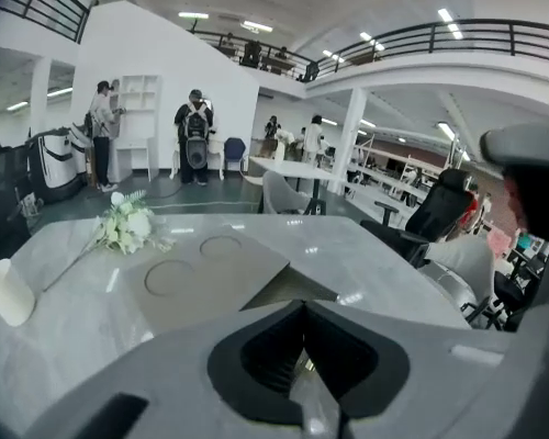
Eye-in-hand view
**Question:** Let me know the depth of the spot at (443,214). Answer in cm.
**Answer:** 83.0 centimetres.

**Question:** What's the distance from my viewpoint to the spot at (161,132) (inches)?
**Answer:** 108.9 inches.

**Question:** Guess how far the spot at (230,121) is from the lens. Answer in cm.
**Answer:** 313.2 centimetres.

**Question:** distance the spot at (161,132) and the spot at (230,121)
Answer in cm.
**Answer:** 135.5 centimetres.

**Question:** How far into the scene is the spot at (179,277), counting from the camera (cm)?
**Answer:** 24.5 centimetres.

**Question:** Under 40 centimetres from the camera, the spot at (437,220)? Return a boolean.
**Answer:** False

